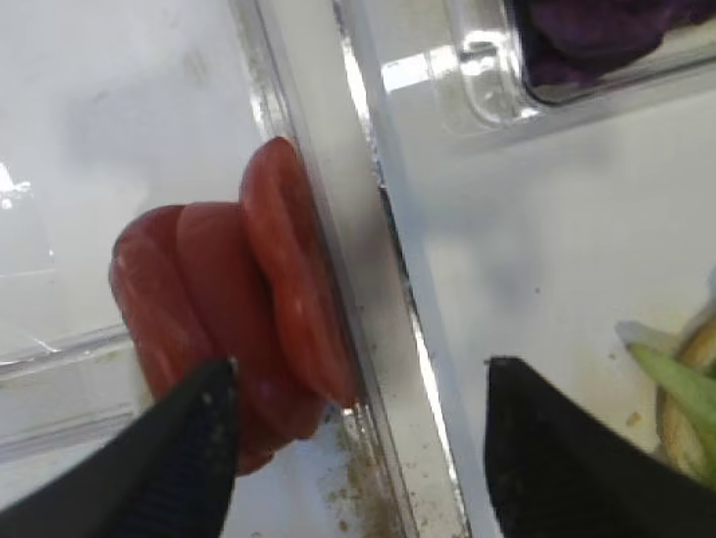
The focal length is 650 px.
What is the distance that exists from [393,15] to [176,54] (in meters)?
0.07

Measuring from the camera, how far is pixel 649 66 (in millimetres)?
212

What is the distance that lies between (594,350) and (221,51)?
0.529 feet

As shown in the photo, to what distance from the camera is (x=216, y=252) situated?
0.17 metres

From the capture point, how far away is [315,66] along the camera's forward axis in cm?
21.6

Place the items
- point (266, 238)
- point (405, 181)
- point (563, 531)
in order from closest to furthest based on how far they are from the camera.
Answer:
point (563, 531) → point (266, 238) → point (405, 181)

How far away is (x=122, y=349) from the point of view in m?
0.23

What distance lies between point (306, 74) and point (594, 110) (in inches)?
3.75

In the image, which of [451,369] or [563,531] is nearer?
[563,531]

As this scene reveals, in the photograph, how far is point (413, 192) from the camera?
0.22 meters

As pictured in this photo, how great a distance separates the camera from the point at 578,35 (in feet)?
0.63

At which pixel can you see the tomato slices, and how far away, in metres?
[242,317], 0.169 metres

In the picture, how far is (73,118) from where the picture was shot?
22.2cm

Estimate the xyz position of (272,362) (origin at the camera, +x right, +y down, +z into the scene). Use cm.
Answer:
(-2.2, 2.4, 17.1)

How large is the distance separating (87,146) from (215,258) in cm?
8.5

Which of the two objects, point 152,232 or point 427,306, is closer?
point 152,232

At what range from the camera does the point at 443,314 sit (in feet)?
0.74

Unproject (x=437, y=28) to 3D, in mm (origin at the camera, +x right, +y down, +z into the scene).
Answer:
(26, -78, 213)
